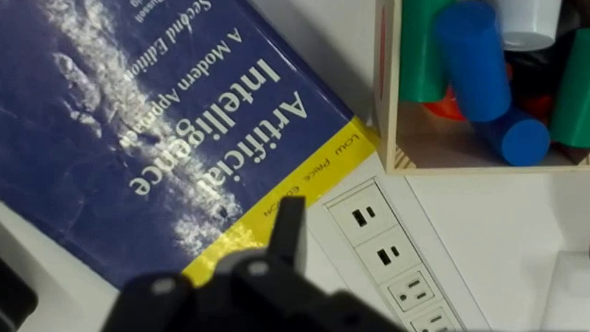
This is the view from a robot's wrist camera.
Operator: Compare the spot at pixel (x=24, y=119) with the spot at pixel (x=164, y=298): which one is closer to the camera?
Robot: The spot at pixel (x=164, y=298)
Operator: Compare the spot at pixel (x=436, y=233) with the spot at pixel (x=314, y=112): which one is closer to the camera?
Robot: The spot at pixel (x=314, y=112)
Operator: What's the straight distance from the spot at pixel (x=314, y=112) over to the spot at pixel (x=436, y=233)?
Robot: Around 15.0 centimeters
Operator: Find the real distance, not the image one, between the spot at pixel (x=24, y=119) and the spot at pixel (x=60, y=1).
Robot: Around 6.7 centimeters
Operator: Depth reading at the spot at pixel (x=148, y=6)?
Robot: Around 28.0 centimeters
